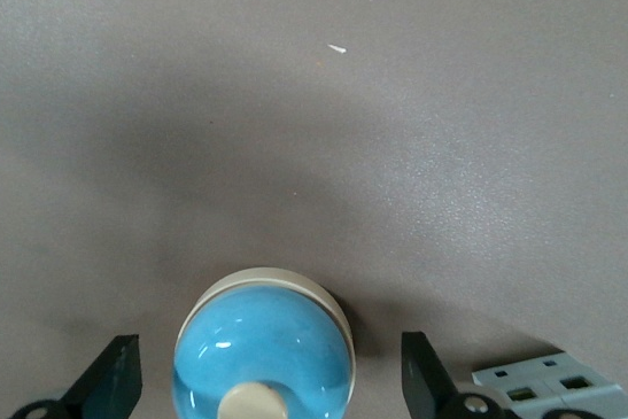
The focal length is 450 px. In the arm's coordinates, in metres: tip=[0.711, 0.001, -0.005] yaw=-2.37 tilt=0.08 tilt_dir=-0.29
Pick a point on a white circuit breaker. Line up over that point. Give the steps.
White circuit breaker: pixel (545, 383)
Going straight down, the gripper lands at: (270, 341)
Offset right in the image ~ 0.091 m
Offset up in the image ~ -0.007 m
Image right, in the arm's axes = (cos(yaw), sin(yaw)) = (cos(-2.37), sin(-2.37)) = (-0.717, -0.697)
Image up, in the arm's axes = (-sin(yaw), cos(yaw)) = (0.697, -0.717)
Move = offset right * image right + offset up * image up = 0.091 * (-0.717, -0.697) + (-0.007) * (0.697, -0.717) = (-0.070, -0.058) m
Goal = tip + move = (0.711, 0.001) + (-0.070, -0.058) = (0.641, -0.057) m
Length of the move = sqrt((-0.070)**2 + (-0.058)**2) = 0.091 m
Lined up to begin with (within 0.02 m)? 0.091 >= 0.02, so no
